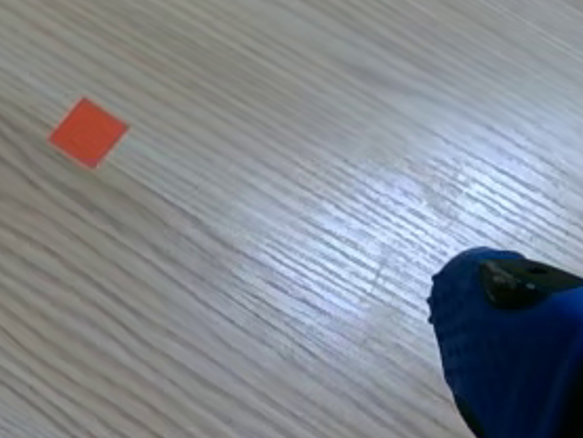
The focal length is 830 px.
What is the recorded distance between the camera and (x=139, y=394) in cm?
25.3

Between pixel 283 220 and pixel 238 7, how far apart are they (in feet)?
0.277

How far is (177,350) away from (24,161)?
0.082 metres

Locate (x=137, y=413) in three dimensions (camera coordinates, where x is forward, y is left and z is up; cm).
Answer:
(25.1, 4.8, -6.1)

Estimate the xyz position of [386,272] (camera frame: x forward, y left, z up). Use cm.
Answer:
(28.5, -3.1, -1.8)

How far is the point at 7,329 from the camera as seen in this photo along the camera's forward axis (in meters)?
0.250

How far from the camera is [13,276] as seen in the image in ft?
0.842

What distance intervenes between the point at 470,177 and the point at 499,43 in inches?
2.31

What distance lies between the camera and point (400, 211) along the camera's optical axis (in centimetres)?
29.4

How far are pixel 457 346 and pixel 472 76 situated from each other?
0.224 meters

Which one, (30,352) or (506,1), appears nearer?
(30,352)

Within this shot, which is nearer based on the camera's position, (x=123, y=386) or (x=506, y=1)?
(x=123, y=386)

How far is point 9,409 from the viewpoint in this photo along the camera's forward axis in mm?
242

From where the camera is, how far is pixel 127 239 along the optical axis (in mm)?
270

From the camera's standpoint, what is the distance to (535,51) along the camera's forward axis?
32.9 centimetres

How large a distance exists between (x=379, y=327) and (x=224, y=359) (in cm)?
5.3

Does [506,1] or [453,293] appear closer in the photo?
[453,293]

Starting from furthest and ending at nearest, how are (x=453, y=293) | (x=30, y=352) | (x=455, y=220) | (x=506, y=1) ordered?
(x=506, y=1) > (x=455, y=220) > (x=30, y=352) > (x=453, y=293)

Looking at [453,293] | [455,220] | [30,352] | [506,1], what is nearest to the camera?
[453,293]

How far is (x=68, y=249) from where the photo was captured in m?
0.264

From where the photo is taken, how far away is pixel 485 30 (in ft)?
1.075

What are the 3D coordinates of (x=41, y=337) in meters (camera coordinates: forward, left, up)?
(0.252, 0.079, -0.038)

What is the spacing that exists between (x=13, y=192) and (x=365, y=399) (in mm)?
134
